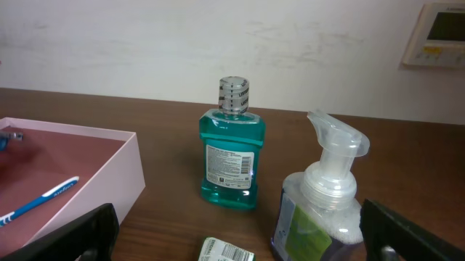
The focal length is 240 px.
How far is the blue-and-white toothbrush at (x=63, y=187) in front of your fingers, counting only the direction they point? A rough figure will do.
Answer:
about 0.19 metres
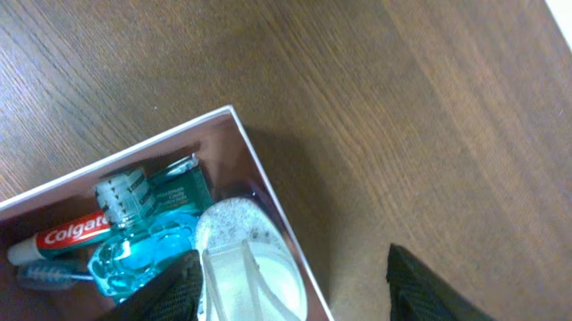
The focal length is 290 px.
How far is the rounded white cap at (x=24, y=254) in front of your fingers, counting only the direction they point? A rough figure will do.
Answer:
about 0.08 metres
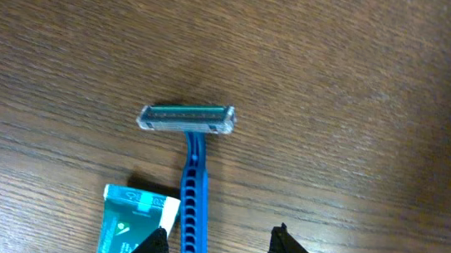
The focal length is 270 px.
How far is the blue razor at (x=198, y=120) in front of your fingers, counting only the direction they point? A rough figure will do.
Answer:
about 0.03 metres
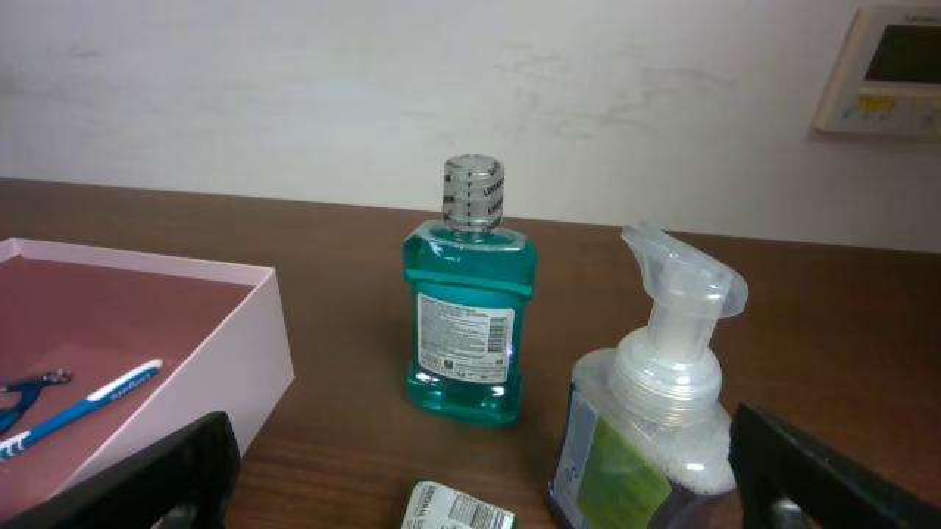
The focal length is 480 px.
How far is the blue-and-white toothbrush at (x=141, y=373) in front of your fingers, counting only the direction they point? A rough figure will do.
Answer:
about 0.20 metres
